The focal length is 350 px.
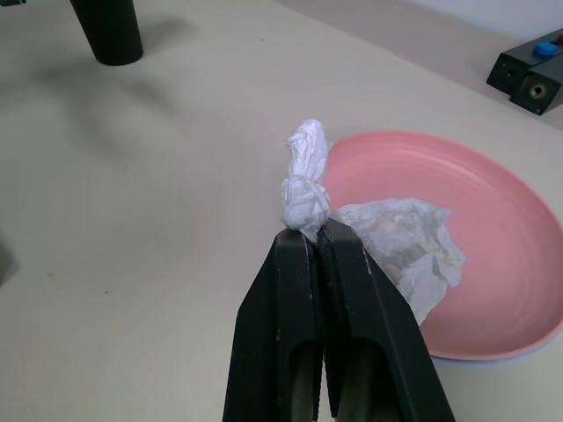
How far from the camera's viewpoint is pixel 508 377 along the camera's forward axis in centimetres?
19.9

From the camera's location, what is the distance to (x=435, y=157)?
314 mm

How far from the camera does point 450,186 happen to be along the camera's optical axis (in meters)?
0.300

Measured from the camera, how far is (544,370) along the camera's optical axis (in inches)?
8.00

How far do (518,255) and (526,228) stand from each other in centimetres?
2.8

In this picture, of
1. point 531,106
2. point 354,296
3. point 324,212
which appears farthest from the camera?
point 531,106

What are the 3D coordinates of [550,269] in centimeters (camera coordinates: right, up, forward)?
(18.9, -4.2, 24.0)

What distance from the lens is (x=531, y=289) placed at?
0.762ft

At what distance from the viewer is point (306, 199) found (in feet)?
0.300

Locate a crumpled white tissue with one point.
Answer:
(387, 242)

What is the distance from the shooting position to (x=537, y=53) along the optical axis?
1.358ft

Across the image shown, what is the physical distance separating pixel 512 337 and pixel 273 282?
0.201m

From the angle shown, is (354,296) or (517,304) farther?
(517,304)

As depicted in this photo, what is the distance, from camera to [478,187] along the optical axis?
298 millimetres

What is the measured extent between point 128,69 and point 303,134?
42.7 centimetres

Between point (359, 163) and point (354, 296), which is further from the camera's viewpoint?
point (359, 163)

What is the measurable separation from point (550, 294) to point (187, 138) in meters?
0.323

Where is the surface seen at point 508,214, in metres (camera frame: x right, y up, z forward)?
(0.184, -0.005, 0.278)
